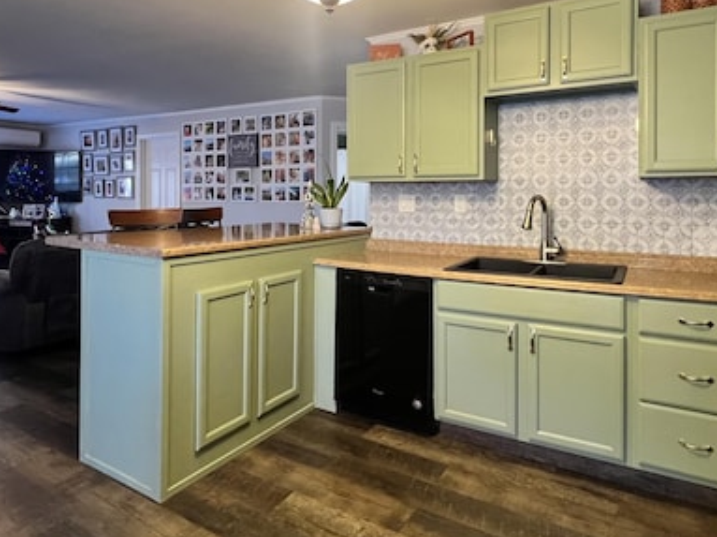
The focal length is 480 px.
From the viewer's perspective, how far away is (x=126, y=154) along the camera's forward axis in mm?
7184

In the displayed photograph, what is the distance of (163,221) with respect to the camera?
307cm

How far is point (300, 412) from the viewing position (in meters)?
2.83

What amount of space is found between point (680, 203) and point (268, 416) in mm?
2336

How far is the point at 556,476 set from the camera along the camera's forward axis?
2.25 m

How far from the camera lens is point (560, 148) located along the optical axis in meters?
2.57

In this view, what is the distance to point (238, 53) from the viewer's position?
3683 mm

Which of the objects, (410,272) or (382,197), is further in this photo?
(382,197)

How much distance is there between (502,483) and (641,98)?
1839mm

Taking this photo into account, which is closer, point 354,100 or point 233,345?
point 233,345

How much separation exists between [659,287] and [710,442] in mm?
618

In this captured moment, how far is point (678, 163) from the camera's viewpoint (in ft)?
6.78

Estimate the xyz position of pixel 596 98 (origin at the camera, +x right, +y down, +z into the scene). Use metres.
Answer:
(1.28, -0.92, 2.43)

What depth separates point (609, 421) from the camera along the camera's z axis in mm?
2113

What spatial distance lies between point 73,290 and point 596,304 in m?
3.71

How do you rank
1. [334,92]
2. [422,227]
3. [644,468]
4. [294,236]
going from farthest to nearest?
[334,92] > [422,227] > [294,236] > [644,468]

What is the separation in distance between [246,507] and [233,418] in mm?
427

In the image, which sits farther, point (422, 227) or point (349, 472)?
point (422, 227)

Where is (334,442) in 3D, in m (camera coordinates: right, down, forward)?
(-0.11, 0.84, 2.57)

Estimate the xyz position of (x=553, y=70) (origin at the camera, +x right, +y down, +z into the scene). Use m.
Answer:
(0.98, -1.00, 2.27)

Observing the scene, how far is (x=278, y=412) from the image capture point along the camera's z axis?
2684 millimetres

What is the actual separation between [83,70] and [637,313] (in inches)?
184

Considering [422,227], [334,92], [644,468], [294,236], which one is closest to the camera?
[644,468]
